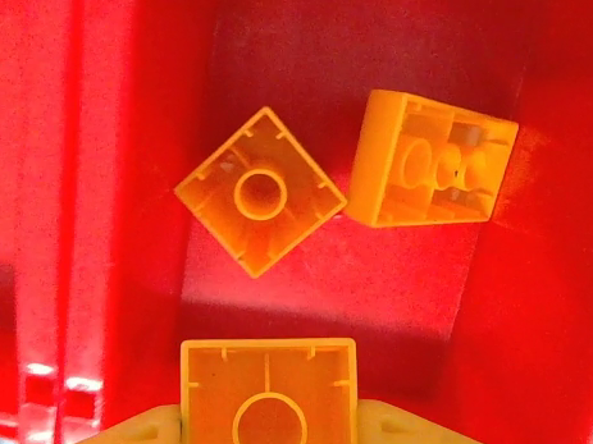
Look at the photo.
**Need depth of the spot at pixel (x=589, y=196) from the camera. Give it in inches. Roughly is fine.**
It's 5 in away.

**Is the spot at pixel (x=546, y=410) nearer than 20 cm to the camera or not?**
yes

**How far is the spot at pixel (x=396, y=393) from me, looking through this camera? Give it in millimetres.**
The depth is 187 mm.

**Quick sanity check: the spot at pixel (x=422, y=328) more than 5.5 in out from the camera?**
yes

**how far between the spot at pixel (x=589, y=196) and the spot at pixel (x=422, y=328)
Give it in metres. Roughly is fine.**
Approximately 0.08 m.

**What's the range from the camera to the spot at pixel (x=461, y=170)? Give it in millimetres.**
The depth is 150 mm.

